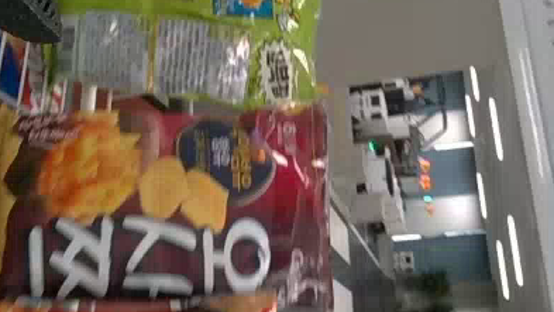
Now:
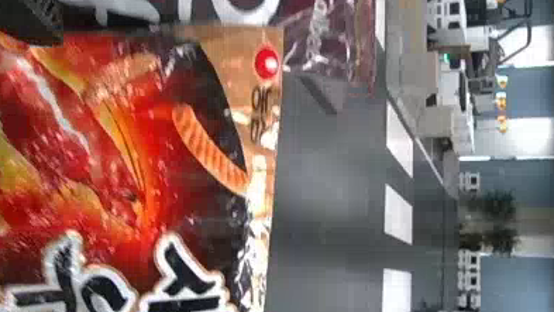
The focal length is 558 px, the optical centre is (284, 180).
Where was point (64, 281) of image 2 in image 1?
out of view
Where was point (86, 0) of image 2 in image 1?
[144, 285]
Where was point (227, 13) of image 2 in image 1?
[237, 282]
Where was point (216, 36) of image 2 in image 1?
[234, 304]
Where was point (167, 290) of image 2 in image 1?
out of view
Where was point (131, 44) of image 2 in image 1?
out of view
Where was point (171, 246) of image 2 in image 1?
out of view
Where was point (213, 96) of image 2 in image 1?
out of view
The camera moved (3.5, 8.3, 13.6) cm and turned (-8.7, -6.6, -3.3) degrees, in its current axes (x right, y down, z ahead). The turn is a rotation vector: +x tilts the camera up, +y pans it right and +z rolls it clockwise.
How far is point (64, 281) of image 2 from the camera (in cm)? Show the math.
In image 1: out of view, so can't triangulate
Depth ~ 20.2 cm
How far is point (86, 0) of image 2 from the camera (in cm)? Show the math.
In image 1: (144, 285)
Lens distortion: small
Without the rotation = (144, 285) rotated by (8.7, 6.6, 3.3) degrees = (209, 192)
Shift in y = 192 - 0 = 192 px
Pixels from centre = 192 - 180 = 12 px
Depth = (focal length * move down - pixels from centre * move ahead) / shift = (558 * 8.3 - 12 * 13.6) / 192 = (4631.4 - 163.2) / 192 = 4468.2 / 192 = 23.3 cm
